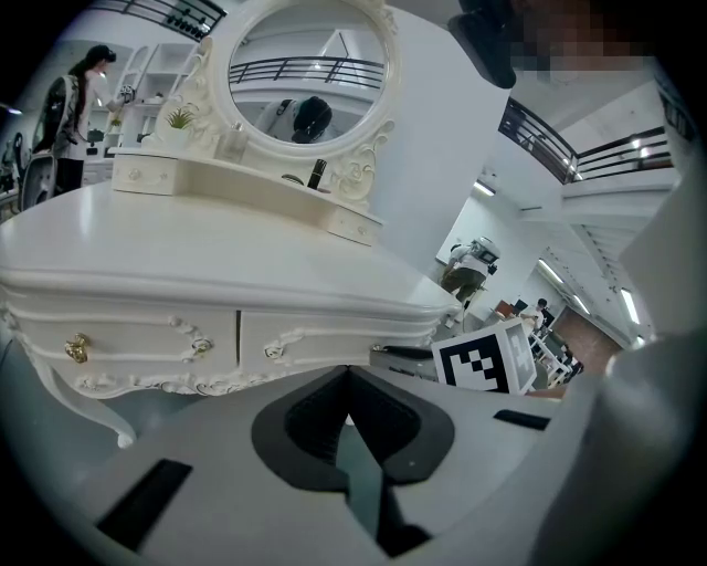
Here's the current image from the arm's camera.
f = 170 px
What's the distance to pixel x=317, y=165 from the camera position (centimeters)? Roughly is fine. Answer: about 34 centimeters
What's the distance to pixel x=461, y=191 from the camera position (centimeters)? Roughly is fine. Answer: about 65 centimeters
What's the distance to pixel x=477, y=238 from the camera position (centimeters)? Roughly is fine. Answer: about 281 centimeters
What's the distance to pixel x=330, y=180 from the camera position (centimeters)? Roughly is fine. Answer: about 46 centimeters
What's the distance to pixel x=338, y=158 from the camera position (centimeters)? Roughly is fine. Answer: about 42 centimeters
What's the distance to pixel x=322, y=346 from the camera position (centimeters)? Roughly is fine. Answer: about 23 centimeters
